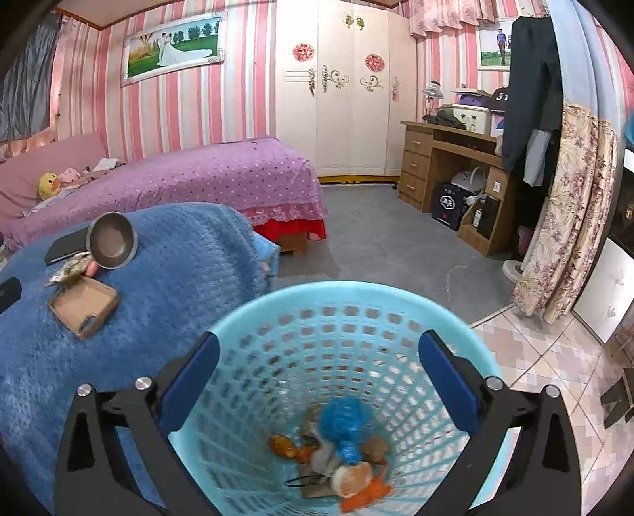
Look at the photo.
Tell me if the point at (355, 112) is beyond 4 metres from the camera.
nope
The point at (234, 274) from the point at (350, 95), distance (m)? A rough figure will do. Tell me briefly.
About 2.4 metres apart.
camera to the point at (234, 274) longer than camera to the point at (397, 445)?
yep
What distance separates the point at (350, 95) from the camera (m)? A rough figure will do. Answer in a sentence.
It's roughly 2.0 metres from the lens.
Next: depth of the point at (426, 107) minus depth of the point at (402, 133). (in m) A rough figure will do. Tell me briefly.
About -0.4 metres.
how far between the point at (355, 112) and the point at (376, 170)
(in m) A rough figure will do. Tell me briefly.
Estimated: 0.7 metres.
